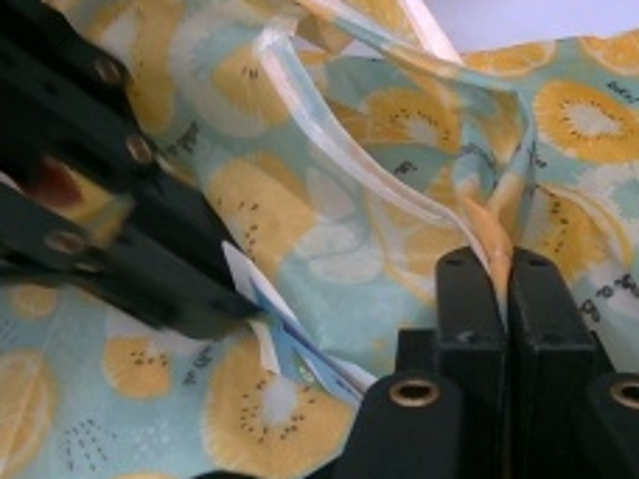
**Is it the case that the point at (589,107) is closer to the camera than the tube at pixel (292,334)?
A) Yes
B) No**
B

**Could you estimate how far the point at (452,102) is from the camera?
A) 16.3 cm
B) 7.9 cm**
A

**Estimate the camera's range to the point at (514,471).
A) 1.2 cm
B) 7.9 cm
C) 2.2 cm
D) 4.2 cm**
B

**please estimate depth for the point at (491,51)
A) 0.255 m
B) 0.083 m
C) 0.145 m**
A

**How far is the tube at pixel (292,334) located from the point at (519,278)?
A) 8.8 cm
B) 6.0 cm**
A

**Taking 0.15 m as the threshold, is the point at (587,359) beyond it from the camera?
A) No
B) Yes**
A

